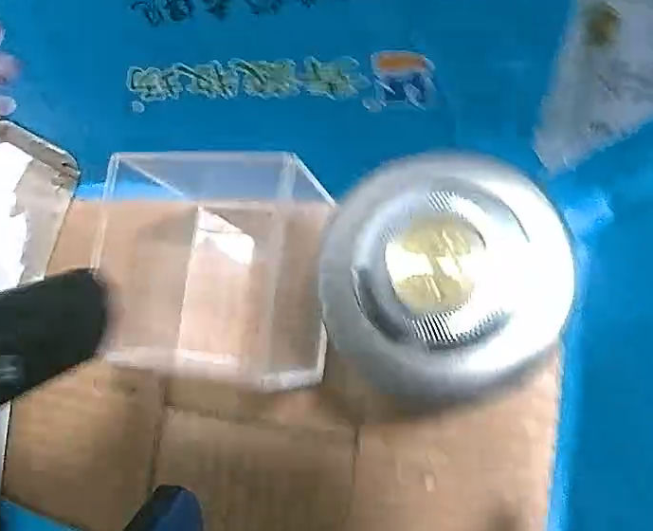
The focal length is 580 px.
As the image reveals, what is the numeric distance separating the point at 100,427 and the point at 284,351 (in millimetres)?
87

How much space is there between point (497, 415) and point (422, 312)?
2.58 inches

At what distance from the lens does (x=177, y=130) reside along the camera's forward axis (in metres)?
0.192

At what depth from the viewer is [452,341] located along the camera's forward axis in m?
0.134

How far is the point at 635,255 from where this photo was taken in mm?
153

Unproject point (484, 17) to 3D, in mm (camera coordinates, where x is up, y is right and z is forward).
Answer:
(59, 35, 126)

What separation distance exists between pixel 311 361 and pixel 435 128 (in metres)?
0.091

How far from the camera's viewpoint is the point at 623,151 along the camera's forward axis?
0.146m

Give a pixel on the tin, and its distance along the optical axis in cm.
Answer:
(446, 284), 13.7 cm

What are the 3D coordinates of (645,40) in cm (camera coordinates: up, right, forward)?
(5.5, 7.1, 11.4)

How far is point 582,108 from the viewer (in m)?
0.139

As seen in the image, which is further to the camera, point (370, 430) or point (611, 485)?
point (370, 430)

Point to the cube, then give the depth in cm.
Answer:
(214, 280), 22.0 cm

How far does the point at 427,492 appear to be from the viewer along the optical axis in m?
0.183

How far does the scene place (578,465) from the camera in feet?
0.538

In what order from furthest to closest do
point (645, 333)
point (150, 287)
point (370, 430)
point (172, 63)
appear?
point (150, 287) → point (370, 430) → point (172, 63) → point (645, 333)

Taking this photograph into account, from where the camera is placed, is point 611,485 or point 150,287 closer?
point 611,485

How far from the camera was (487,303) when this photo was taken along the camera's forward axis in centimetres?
13.3

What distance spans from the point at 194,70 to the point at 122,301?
4.11 inches
